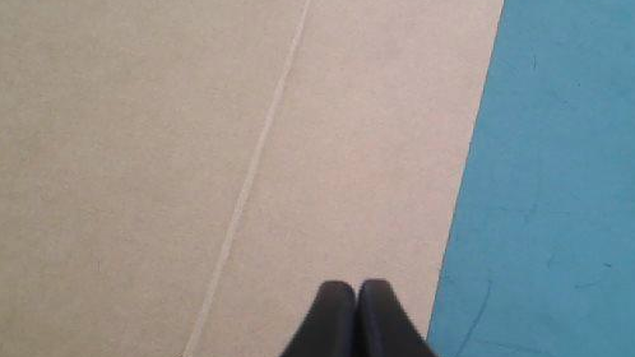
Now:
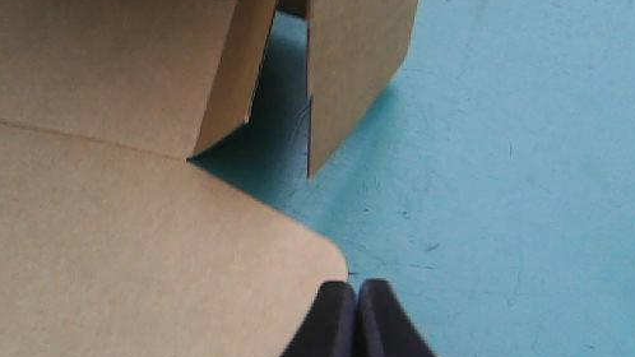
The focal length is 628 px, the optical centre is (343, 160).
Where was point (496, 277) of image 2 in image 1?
[514, 194]
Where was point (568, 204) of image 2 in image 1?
[592, 121]
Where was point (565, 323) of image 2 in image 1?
[583, 241]
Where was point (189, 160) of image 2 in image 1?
hidden
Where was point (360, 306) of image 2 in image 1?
on the gripper
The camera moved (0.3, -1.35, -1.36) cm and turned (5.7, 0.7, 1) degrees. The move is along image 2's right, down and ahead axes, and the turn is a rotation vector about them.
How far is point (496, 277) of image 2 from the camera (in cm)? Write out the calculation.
Same point in image 1: (514, 194)
Lens distortion: small
Without the rotation = (514, 194) rotated by (-5.7, -0.7, -1) degrees = (509, 254)
Disparity in y = 254 - 277 = -23 px
Pixels from centre = 254 - 160 = 94 px
Depth = (focal length * move down - pixels from centre * move ahead) / disparity = (628 * (-1.35) - 94 * (-1.36)) / (-23) = (-847.8 - (-127.84)) / (-23) = -719.96 / (-23) = 31.3 cm
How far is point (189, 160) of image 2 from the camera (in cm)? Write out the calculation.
Same point in image 1: hidden, so can't triangulate
Estimated depth: about 33.5 cm
